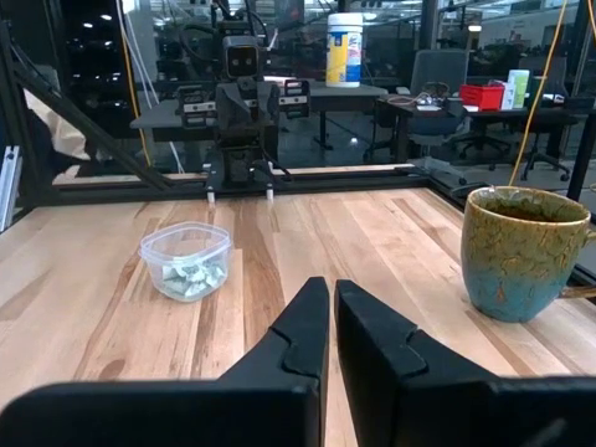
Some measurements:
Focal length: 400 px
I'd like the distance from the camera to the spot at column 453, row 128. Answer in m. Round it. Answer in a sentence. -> The distance from the camera to the spot at column 453, row 128 comes out to 2.8 m.
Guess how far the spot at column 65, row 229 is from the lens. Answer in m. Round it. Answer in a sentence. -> The camera sees the spot at column 65, row 229 at a depth of 0.6 m.
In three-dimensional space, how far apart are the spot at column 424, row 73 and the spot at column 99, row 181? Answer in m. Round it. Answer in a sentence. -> The direct distance between the spot at column 424, row 73 and the spot at column 99, row 181 works out to 2.6 m.
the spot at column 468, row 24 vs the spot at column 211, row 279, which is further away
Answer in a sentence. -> Measured from the camera, the farther of the spot at column 468, row 24 and the spot at column 211, row 279 is the spot at column 468, row 24.
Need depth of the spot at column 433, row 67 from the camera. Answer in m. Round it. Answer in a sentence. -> Along the camera's viewing axis, the spot at column 433, row 67 is 2.8 m out.
